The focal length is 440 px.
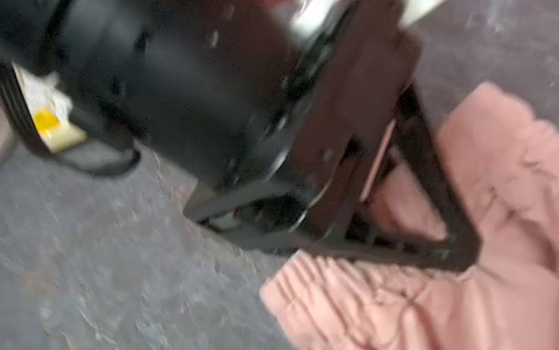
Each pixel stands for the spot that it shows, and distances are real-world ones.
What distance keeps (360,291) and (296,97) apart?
0.223 ft

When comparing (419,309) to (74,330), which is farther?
(74,330)

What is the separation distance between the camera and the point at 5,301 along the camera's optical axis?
29.6 centimetres

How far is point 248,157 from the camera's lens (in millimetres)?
126

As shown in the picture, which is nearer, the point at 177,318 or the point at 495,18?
the point at 177,318

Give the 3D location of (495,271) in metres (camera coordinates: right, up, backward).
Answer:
(0.088, -0.036, -0.167)

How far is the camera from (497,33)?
36.7 centimetres

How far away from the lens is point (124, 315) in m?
0.27

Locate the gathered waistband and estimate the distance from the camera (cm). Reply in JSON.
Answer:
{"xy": [351, 278], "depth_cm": 15.0}

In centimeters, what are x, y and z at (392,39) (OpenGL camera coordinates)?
(3.2, 3.5, -11.9)

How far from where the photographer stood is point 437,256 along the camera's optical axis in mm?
157

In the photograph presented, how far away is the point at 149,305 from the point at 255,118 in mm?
185

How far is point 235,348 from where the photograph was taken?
0.807 feet

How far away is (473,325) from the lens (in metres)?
0.16

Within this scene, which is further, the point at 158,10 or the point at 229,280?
the point at 229,280

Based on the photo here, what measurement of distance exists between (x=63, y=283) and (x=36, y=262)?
28 millimetres

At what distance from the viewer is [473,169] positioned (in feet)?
0.59

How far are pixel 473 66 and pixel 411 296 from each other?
25.8 centimetres
